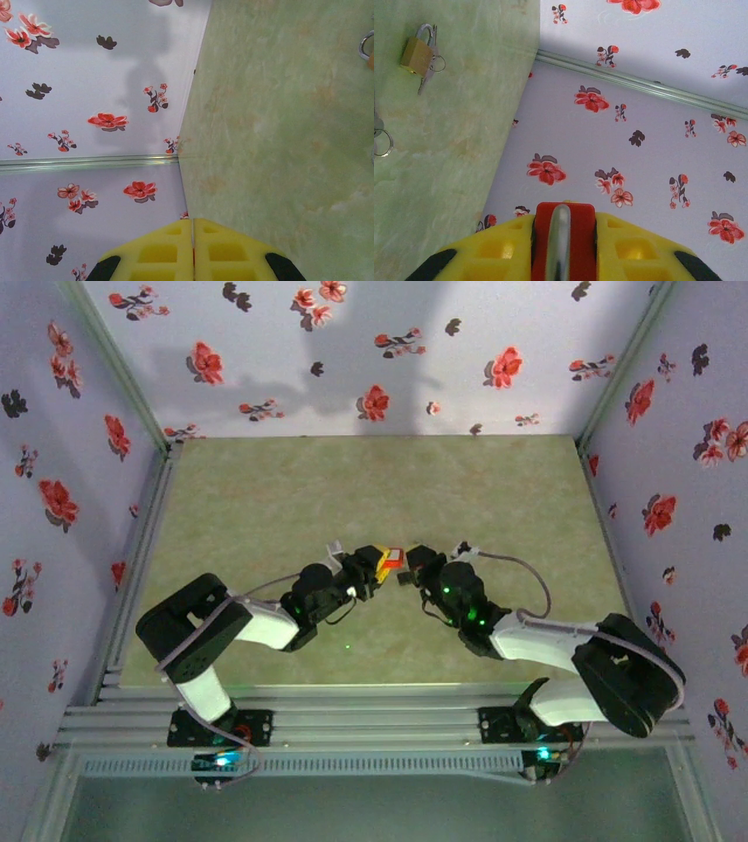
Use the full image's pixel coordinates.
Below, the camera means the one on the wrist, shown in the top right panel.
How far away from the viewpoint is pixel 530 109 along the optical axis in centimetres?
73.4

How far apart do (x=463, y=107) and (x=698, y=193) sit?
734mm

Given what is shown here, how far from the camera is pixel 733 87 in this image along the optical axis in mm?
697

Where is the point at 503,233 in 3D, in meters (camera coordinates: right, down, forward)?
(-0.018, 0.029, 0.072)

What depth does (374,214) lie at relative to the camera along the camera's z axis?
196mm

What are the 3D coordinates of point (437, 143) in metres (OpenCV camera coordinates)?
(-0.146, 0.003, 0.270)

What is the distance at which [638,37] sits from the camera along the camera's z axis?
0.610m

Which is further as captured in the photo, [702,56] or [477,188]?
[702,56]

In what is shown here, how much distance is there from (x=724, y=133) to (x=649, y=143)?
27.6 centimetres

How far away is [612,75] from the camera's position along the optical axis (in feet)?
2.521

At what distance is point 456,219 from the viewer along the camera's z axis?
0.410 metres

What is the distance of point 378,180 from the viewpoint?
0.620ft

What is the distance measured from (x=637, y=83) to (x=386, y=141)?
73.4 centimetres

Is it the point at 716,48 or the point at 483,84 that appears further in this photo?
the point at 716,48

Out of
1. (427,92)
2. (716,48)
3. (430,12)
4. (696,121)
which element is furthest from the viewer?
(696,121)

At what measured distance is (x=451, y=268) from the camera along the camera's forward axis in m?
0.056

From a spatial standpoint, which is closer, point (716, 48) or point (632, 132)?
point (716, 48)

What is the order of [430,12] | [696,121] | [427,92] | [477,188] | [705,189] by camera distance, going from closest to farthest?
[430,12] → [427,92] → [477,188] → [705,189] → [696,121]

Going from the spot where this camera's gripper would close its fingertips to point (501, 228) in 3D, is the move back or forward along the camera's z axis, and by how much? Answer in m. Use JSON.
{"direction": "back", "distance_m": 0.020}

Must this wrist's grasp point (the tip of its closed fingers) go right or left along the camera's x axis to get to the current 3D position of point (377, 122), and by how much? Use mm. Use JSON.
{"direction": "left", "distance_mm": 137}

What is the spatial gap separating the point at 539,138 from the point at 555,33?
316mm

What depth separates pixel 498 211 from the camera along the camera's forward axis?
0.647 meters

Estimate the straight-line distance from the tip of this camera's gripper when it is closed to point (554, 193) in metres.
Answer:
0.596

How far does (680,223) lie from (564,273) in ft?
2.512

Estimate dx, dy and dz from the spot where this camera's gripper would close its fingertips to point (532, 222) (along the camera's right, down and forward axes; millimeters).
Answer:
(-11, -1, -14)

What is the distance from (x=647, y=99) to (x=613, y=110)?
0.425ft

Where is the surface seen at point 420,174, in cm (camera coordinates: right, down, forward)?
(-15.4, 3.7, 25.1)
